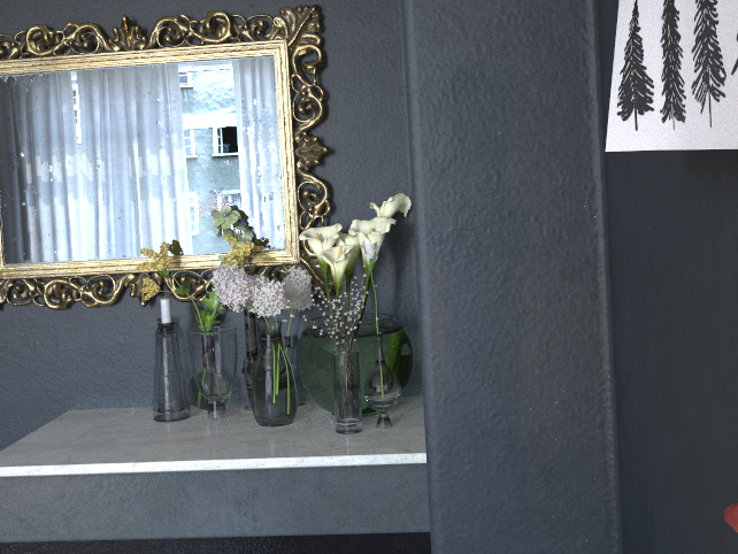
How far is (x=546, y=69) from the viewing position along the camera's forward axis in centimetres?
159

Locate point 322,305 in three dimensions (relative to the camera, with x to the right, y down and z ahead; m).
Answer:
(-0.13, 0.08, 2.75)

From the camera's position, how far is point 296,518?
2.18m

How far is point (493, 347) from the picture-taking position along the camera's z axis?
1.63m

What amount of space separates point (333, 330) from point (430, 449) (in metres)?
0.85

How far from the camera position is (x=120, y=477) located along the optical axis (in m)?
2.20

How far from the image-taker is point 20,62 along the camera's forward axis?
2.72 meters

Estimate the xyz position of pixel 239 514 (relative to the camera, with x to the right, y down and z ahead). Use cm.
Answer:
(-28, 51, 219)

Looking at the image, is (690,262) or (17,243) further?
(17,243)

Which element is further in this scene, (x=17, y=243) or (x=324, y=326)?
(x=17, y=243)

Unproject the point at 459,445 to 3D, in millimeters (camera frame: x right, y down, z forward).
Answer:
(144, 269, 1648)

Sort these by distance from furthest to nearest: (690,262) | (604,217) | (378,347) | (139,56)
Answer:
1. (139,56)
2. (378,347)
3. (604,217)
4. (690,262)

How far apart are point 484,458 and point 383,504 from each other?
1.89 feet

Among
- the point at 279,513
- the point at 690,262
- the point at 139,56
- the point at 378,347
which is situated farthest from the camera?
the point at 139,56

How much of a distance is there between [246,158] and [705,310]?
71.7 inches

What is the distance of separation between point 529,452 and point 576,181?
0.44 metres

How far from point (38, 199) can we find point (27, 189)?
0.14ft

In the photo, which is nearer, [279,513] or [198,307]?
[279,513]

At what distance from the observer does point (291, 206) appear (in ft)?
8.87

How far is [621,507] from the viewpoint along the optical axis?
1.63m

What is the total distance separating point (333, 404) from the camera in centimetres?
249

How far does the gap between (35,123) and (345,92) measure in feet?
2.80

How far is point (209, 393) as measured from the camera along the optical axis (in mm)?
2573
